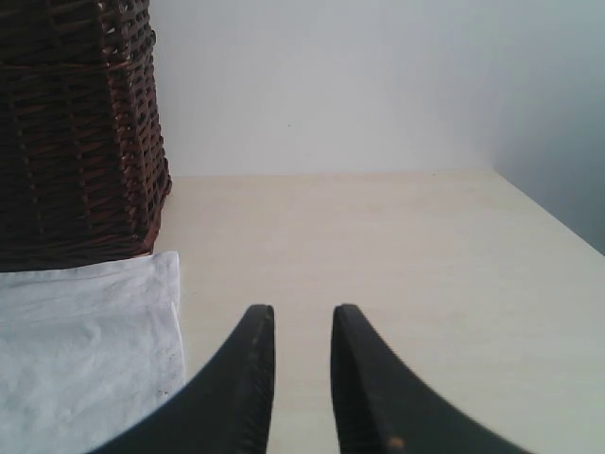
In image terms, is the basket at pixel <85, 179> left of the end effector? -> yes
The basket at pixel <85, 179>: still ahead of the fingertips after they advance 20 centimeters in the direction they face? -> yes
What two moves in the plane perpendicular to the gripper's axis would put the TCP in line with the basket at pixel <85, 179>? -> 20.4 centimeters to the left, 5.9 centimeters down
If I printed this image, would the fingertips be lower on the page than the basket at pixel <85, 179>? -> yes
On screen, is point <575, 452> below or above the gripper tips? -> below
